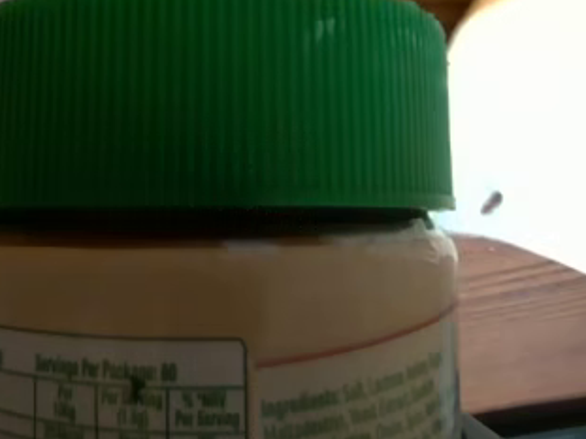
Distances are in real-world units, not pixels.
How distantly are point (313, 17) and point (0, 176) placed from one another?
0.034 meters

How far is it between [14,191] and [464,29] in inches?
4.52

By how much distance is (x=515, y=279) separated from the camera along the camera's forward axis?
0.275 m

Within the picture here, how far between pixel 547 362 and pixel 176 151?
0.368m

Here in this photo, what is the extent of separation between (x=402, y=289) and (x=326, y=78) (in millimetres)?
22

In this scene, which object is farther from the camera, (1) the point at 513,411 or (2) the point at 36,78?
(1) the point at 513,411

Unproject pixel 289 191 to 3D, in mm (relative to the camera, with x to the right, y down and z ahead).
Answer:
(-1, -3, 55)

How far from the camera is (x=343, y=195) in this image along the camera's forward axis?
0.191ft

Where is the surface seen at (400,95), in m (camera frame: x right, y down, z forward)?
(0.010, -0.012, 0.063)

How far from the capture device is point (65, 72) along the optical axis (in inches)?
2.14

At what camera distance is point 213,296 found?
0.053 m

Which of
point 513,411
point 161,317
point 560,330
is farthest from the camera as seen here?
point 513,411

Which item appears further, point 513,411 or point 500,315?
point 513,411

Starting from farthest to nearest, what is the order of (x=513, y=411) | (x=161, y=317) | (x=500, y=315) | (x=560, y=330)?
(x=513, y=411) → (x=560, y=330) → (x=500, y=315) → (x=161, y=317)

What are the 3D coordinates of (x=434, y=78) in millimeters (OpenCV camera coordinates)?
(15, -15, 69)

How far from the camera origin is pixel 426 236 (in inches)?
2.70

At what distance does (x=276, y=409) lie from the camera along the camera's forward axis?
0.182 feet

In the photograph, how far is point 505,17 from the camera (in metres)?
0.130

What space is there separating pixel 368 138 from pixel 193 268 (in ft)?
0.069

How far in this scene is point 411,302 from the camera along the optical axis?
0.064 meters

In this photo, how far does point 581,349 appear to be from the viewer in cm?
36.9
